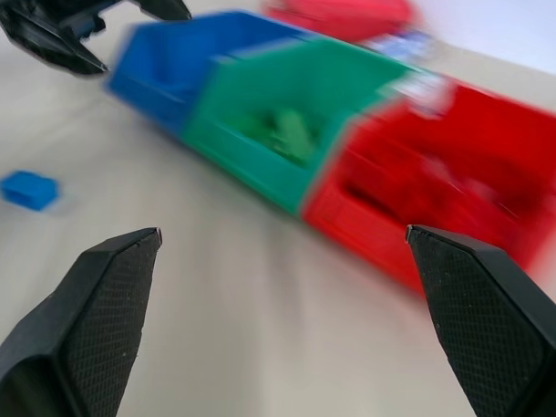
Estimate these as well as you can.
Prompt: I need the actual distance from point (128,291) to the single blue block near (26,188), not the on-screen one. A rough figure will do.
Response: Straight-line distance, point (128,291) to the single blue block near (26,188): 22 cm.

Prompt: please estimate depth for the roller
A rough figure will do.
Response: There isn't a roller in this view.

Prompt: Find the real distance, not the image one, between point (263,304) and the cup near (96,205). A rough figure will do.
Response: I don't see the cup anywhere in the frame.

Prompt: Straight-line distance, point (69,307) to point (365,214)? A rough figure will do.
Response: The distance from point (69,307) to point (365,214) is 19 cm.

